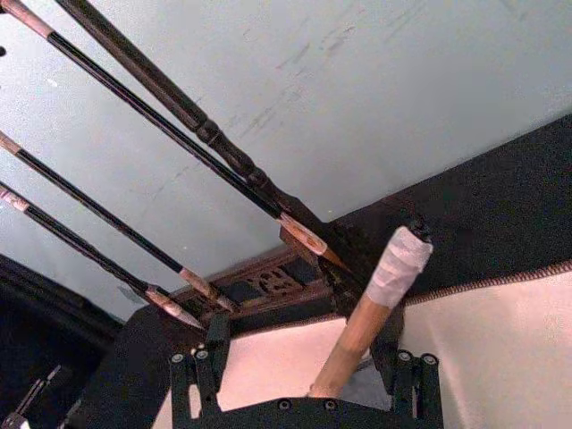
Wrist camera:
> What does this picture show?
It shows several brushes with dark handles hanging from a carved dark wooden rack, with a wooden stick wrapped in whitish material at its end near the gripper's black jaws.
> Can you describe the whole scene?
A tilted view looks past a gripper's black jaws at a carved dark wooden rack with long, dark-handled brushes hanging from it. A light brown stick with a whitish wrapping on its end rises between the jaws. Behind everything are a pale grey-blue surface with some scuff marks, a black band, and a cream-coloured surface with a stitched edge.
> So how far away from us is point (176, 14) in this picture (meters)?
0.325
